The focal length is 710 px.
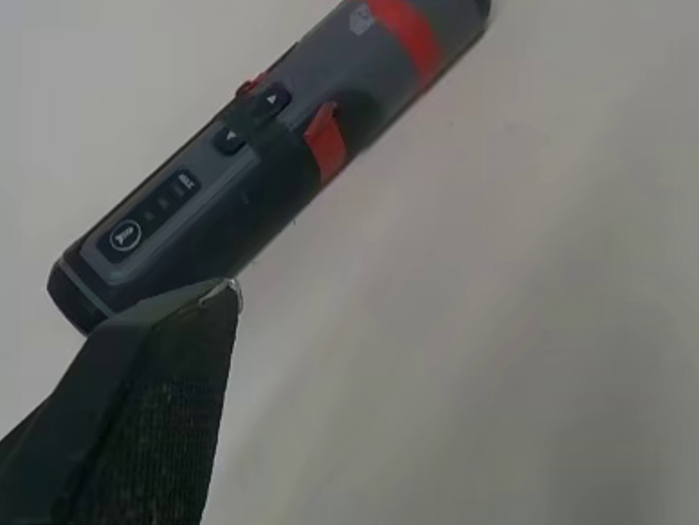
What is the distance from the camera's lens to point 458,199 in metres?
0.211

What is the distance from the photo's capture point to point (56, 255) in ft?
0.770

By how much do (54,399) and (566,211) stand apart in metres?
0.161

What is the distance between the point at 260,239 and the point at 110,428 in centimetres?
14.6

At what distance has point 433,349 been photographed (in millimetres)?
194

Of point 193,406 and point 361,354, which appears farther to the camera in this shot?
point 361,354

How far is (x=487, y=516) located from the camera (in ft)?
0.559

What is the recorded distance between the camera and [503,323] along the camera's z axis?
0.191 m

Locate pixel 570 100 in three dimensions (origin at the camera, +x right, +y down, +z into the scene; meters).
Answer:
(0.069, -0.051, 0.215)

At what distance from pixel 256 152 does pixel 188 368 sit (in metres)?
0.122

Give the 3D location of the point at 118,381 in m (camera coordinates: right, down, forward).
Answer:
(-0.022, 0.011, 0.071)

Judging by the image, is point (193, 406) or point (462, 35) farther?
point (462, 35)

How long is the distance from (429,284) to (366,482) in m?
0.057

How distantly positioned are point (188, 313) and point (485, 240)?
13.0cm

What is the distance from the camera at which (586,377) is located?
177 mm

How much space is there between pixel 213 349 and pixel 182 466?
0.74 inches

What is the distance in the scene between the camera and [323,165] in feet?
0.687

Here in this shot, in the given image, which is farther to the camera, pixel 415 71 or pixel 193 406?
pixel 415 71

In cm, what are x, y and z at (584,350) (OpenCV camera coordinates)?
(6.1, 2.3, 18.1)

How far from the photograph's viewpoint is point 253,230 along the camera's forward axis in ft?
0.676

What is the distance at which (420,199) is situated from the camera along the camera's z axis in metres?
0.214
